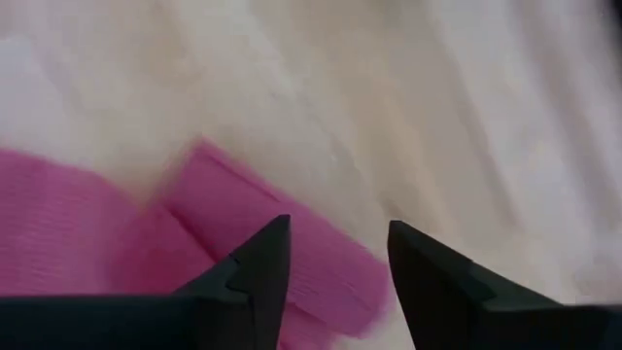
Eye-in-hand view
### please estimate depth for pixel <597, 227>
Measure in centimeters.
That's 21.3 centimeters.

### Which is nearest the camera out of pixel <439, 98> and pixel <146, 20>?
Pixel <146, 20> is in front.

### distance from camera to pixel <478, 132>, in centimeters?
Pixel <478, 132> sits about 18.7 centimeters away.

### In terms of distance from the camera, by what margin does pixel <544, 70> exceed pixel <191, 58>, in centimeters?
Looks like 5.9 centimeters.

